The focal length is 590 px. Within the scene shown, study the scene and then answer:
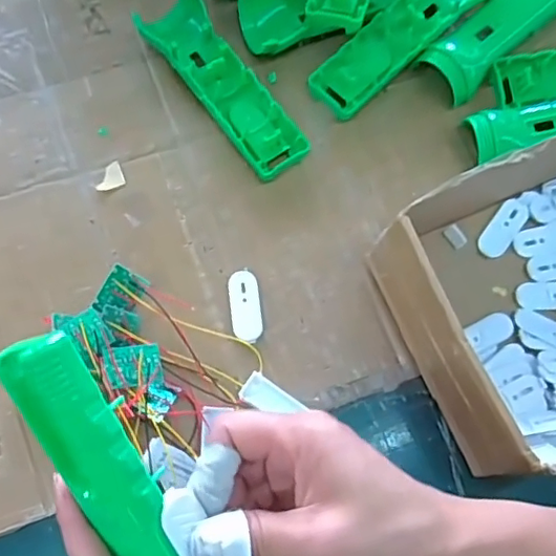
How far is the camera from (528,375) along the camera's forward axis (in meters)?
0.403

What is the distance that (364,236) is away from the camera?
43.9cm

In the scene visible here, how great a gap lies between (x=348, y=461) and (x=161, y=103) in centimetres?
33.8

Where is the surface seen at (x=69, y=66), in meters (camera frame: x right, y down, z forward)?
(-0.161, -0.160, 0.475)

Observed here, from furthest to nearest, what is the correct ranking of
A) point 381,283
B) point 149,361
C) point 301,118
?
point 301,118, point 381,283, point 149,361

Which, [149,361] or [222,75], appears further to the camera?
[222,75]

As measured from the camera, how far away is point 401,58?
0.475 metres

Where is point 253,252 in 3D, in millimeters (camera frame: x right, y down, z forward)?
(-18, -17, 426)

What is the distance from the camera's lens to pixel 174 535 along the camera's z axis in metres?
0.219

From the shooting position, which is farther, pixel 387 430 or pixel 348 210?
pixel 348 210

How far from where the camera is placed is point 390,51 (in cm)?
47.3

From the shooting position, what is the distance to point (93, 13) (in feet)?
1.627

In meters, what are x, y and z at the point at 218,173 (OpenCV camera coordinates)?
(-0.044, -0.074, 0.449)

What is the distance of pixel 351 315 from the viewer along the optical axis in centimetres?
42.0

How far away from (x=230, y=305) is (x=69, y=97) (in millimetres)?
207

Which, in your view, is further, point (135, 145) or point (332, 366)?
point (135, 145)

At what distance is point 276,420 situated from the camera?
23.7cm

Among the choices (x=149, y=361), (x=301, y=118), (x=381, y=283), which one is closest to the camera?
(x=149, y=361)

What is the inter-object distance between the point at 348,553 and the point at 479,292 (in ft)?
0.856

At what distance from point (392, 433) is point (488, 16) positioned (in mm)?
326

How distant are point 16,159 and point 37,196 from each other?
36 millimetres

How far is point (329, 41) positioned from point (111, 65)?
0.560ft

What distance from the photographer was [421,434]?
1.304ft
